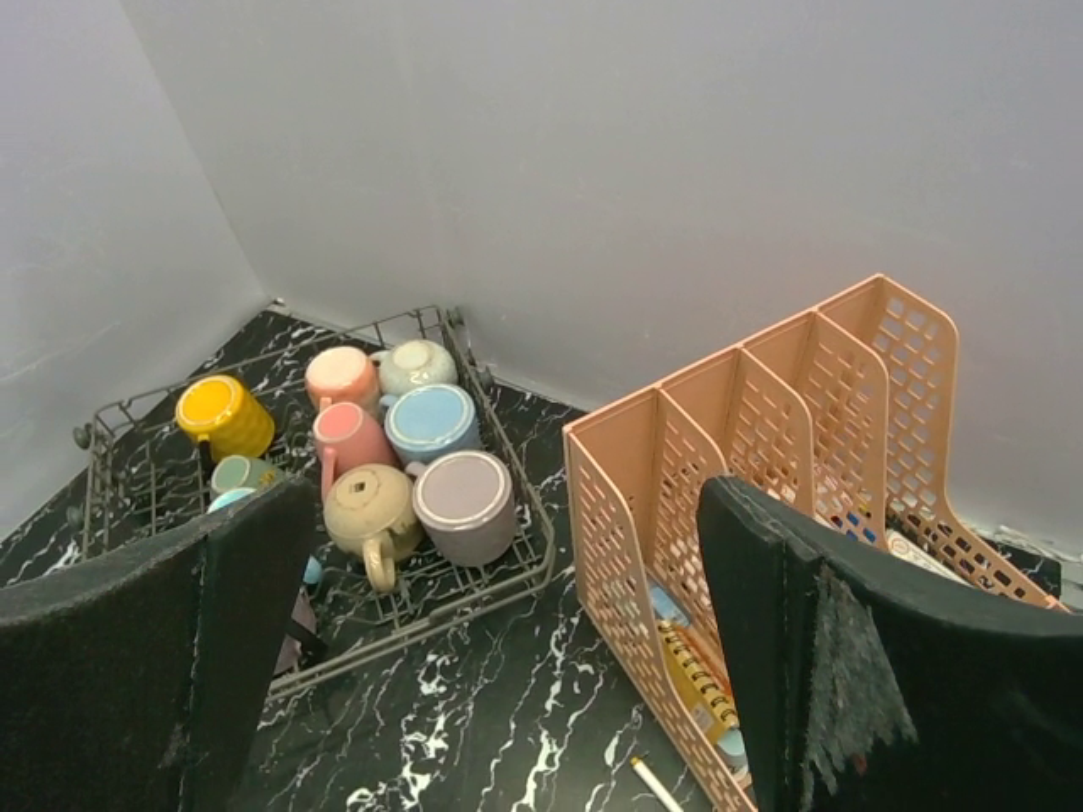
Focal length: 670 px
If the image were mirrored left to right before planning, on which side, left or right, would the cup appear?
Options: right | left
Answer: right
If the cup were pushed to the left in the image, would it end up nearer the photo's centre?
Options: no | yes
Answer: no
